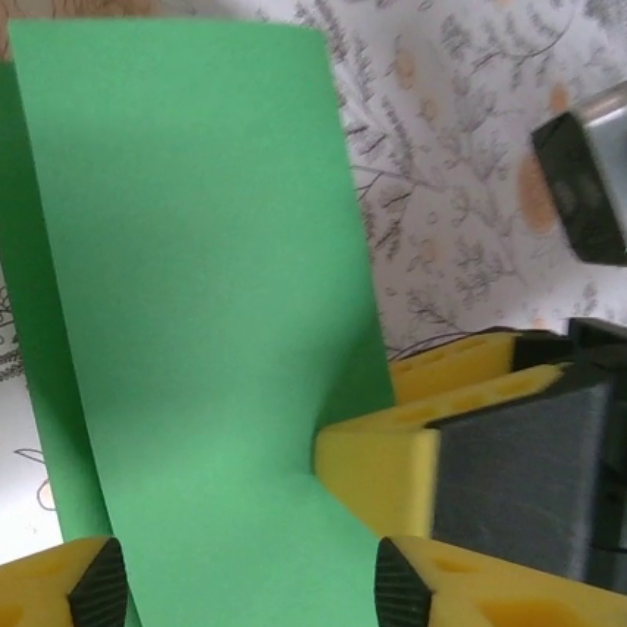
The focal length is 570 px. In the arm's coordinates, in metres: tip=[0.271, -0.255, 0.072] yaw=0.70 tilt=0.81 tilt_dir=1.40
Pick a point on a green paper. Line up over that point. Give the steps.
Green paper: pixel (200, 209)
Where the gripper would land: (122, 512)
Error right in the picture ≈ 0.014 m
Error up in the picture ≈ 0.069 m
Picture right, in the arm's axes = (cos(yaw), sin(yaw)) = (cos(0.70), sin(0.70)) = (0.765, 0.644)
Picture up, in the arm's axes = (-sin(yaw), cos(yaw)) = (-0.644, 0.765)
Move = error right × picture right + error up × picture up = 0.014 × (0.765, 0.644) + 0.069 × (-0.644, 0.765) = (-0.034, 0.062) m
Goal = tip + move = (0.271, -0.255) + (-0.034, 0.062) = (0.237, -0.193) m
Distance to move = √((-0.034)² + 0.062²) = 0.071 m
Lined up already (within 0.02 m)? 0.071 ≥ 0.02, so no
